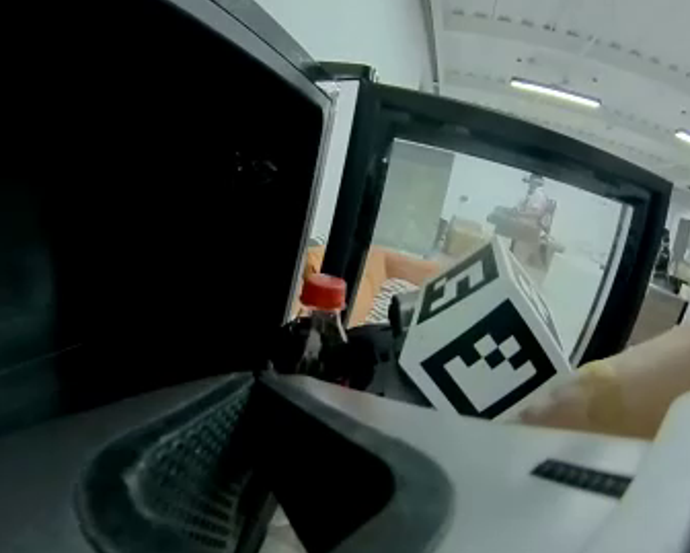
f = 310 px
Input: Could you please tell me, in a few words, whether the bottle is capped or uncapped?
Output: Capped
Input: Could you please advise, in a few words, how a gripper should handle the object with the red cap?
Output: Grip gently, keep it upright
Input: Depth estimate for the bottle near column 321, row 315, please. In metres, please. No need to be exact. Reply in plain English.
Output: The depth is 0.22 m.
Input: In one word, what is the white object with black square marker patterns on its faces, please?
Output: Cube
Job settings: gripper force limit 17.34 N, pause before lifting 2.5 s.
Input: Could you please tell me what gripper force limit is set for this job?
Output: The gripper force limit is set to 17.34 N.
